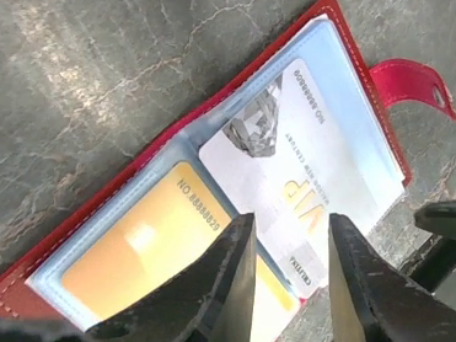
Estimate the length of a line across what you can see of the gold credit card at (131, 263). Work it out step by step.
Physical size ≈ 5.4 cm
Endpoints: (86, 307), (209, 189)
Size in the image = √((209 - 86)² + (307 - 189)²) = 170 px
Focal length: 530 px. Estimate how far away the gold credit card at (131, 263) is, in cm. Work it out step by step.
Depth = focal length · physical size / size in the image = 530 · 5.4 / 170 = 16.8 cm
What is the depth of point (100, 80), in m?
0.163
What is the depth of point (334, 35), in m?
0.206
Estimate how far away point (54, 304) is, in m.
0.161
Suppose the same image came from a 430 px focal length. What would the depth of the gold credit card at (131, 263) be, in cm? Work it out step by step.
Depth = focal length · physical size / size in the image = 430 · 5.4 / 170 = 13.7 cm
